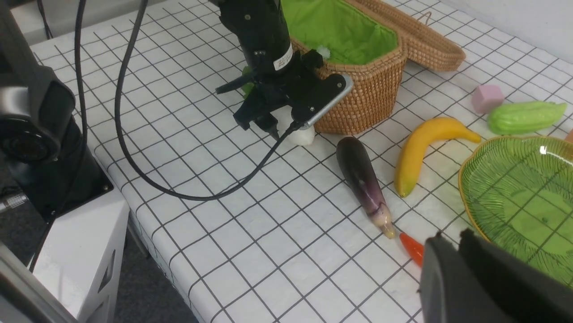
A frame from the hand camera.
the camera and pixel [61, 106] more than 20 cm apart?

Yes

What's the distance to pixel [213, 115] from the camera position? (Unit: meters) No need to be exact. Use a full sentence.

The z-distance from the camera to pixel [213, 115] is 0.67 m.

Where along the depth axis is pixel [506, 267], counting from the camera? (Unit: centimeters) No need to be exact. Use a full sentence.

The range from the camera to pixel [506, 267] is 9 cm.

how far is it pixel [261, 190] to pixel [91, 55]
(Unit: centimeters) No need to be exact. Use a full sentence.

The Euclidean distance from pixel [261, 190] to pixel [91, 55] measures 47 cm.

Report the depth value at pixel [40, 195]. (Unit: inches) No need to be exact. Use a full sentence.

The range from the camera to pixel [40, 195] is 20 in.

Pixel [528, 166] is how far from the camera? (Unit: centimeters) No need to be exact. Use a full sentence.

Pixel [528, 166] has a depth from the camera of 60 cm.

